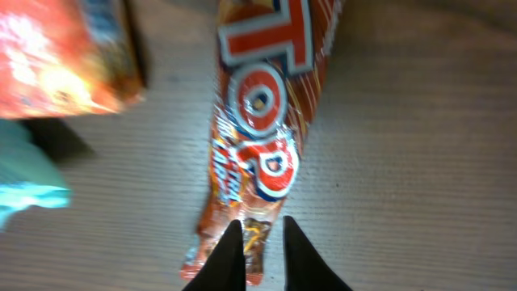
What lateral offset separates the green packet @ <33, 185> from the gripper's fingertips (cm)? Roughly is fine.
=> From here, 10 centimetres left.
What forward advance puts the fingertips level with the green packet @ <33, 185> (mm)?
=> Estimated 30 millimetres.
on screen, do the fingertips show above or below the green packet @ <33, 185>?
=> In the picture, the fingertips are below the green packet @ <33, 185>.
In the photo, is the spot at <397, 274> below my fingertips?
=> Yes.
